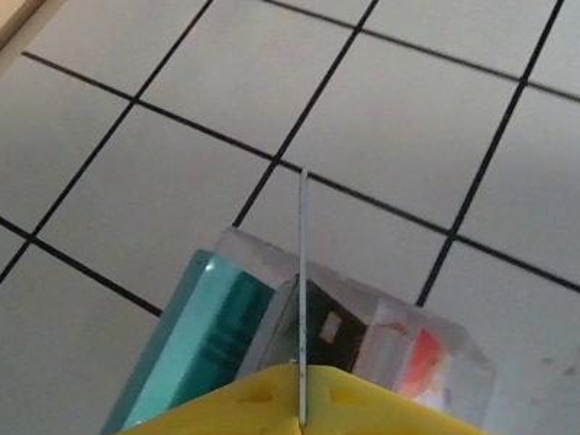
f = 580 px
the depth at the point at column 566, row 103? 0.300 metres
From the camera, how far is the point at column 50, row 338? 0.288 metres
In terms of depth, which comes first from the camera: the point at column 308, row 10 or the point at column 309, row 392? The point at column 309, row 392
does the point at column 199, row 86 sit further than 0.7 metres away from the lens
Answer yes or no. No
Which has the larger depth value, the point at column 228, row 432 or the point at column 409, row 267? The point at column 409, row 267
